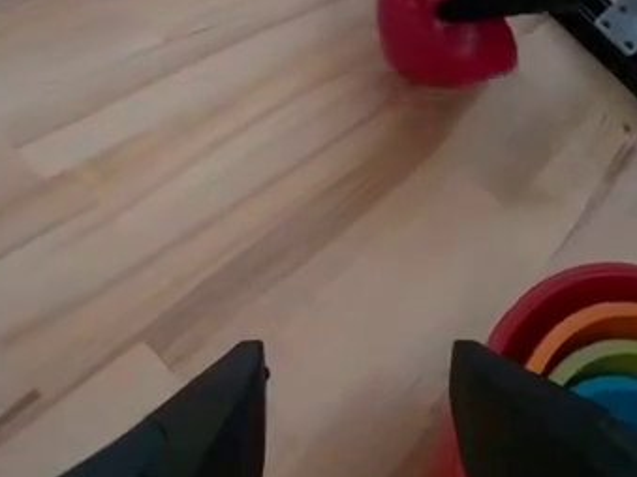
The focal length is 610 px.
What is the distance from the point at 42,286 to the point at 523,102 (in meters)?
0.420

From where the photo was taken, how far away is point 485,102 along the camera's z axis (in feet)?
1.673

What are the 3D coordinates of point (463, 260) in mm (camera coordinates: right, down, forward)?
(96, 15, 407)

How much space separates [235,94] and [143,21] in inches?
3.01

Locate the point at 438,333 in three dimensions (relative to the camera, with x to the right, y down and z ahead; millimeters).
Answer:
(73, 58, 367)

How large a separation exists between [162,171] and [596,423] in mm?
305

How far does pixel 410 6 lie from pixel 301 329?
0.248m

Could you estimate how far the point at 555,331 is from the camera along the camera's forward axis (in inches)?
10.39

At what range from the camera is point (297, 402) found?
309mm

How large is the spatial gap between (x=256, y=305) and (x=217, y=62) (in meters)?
0.175

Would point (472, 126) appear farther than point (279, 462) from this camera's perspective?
Yes

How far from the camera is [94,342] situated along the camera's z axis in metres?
0.283

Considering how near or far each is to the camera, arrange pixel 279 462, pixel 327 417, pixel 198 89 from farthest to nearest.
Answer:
1. pixel 198 89
2. pixel 327 417
3. pixel 279 462

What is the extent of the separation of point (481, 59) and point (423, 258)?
0.164m

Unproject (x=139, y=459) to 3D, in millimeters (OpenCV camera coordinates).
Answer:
(-19, 23, 62)

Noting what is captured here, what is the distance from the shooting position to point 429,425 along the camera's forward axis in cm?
33.2

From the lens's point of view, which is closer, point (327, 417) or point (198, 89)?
point (327, 417)

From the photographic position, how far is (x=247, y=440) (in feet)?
0.272

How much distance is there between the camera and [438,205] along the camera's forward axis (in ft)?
1.393

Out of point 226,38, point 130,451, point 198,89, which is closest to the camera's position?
point 130,451

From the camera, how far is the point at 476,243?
0.421 metres

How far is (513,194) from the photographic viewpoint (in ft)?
1.525

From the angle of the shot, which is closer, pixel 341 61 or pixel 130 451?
pixel 130 451
